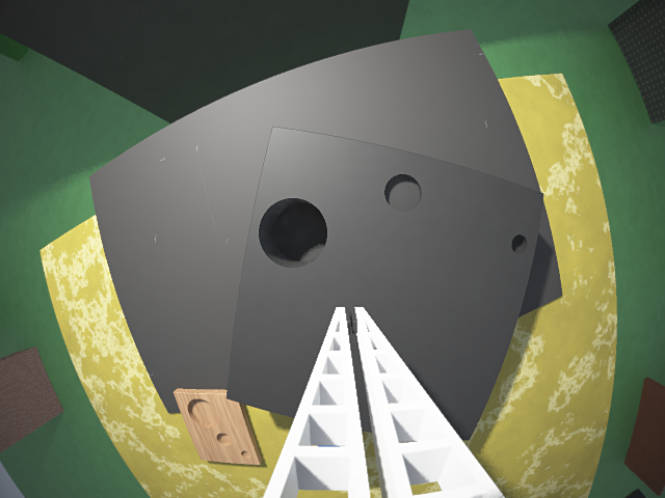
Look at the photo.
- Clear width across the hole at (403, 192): 2.4 cm
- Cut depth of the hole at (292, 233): 3.8 cm
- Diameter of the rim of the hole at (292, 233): 4.5 cm
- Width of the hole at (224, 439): 1.8 cm
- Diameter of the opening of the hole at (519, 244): 1.4 cm
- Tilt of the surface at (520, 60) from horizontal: 0°
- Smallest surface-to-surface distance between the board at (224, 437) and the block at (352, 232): 2.6 cm
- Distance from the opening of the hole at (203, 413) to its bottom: 0.7 cm
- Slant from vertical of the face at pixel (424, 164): 90°
